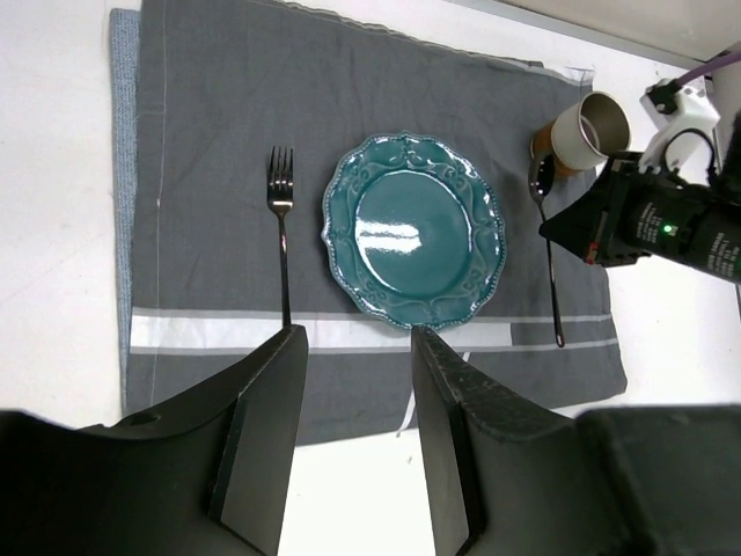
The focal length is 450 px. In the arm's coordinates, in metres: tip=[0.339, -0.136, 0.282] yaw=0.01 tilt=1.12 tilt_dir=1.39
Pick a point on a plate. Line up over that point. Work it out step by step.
Plate: pixel (416, 228)
Spot straight below the gripper: (252, 359)
Offset right in the image ≈ 0.157 m
Offset up in the image ≈ 0.133 m
Image right, in the arm's axes = (cos(yaw), sin(yaw)) = (cos(0.01), sin(0.01)) = (1.000, 0.010)
Image up, in the arm's axes = (-sin(yaw), cos(yaw)) = (-0.010, 1.000)
Move = offset right × image right + offset up × image up = 0.157 × (1.000, 0.010) + 0.133 × (-0.010, 1.000) = (0.156, 0.135) m
Goal = tip + move = (0.339, -0.136) + (0.156, 0.135) = (0.495, -0.001) m
Length of the move = √(0.156² + 0.135²) = 0.206 m
Lined up before the move (within 0.02 m)? 0.206 ≥ 0.02, so no
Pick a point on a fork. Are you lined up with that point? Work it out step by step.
Fork: pixel (281, 232)
Spot straight below the gripper: (252, 359)
Offset right in the image ≈ 0.020 m
Offset up in the image ≈ 0.115 m
Image right, in the arm's axes = (cos(yaw), sin(yaw)) = (cos(0.01), sin(0.01)) = (1.000, 0.010)
Image up, in the arm's axes = (-sin(yaw), cos(yaw)) = (-0.010, 1.000)
Move = offset right × image right + offset up × image up = 0.020 × (1.000, 0.010) + 0.115 × (-0.010, 1.000) = (0.019, 0.115) m
Goal = tip + move = (0.339, -0.136) + (0.019, 0.115) = (0.358, -0.021) m
Length of the move = √(0.019² + 0.115²) = 0.117 m
Lined up (within 0.02 m)? 0.117 ≥ 0.02, so no
